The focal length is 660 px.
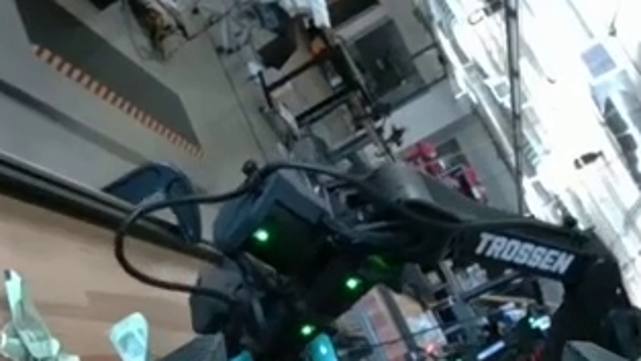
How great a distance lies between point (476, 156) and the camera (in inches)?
177.49

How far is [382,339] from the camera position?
1.945 meters

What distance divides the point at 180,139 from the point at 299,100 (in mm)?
1412

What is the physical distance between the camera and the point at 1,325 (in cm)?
40.5

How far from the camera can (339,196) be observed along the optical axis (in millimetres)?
523

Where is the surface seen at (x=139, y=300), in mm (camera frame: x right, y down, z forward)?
(-159, 107, 580)

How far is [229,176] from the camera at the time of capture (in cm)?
407.7

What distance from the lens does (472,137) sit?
14.854ft

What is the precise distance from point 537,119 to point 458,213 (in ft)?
13.884

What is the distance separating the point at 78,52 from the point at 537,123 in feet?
9.621

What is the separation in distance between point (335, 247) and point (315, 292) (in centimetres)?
4.5

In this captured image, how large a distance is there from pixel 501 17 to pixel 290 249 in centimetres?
437.9

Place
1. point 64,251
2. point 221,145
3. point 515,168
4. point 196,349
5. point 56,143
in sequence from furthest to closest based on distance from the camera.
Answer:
point 515,168 → point 221,145 → point 56,143 → point 64,251 → point 196,349

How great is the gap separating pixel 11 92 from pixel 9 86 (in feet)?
0.130

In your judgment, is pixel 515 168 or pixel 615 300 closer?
pixel 615 300

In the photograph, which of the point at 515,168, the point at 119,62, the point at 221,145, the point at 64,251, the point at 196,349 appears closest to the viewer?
the point at 196,349

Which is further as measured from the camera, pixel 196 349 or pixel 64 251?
pixel 64 251

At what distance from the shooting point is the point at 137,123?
10.556 feet

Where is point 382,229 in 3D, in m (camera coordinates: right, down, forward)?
(0.047, 0.037, 0.493)

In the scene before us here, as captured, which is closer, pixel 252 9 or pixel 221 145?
pixel 221 145

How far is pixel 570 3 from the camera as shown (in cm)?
447.4

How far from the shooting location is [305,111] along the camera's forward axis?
4.790 metres

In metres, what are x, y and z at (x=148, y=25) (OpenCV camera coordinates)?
(-1.012, -0.901, 4.067)
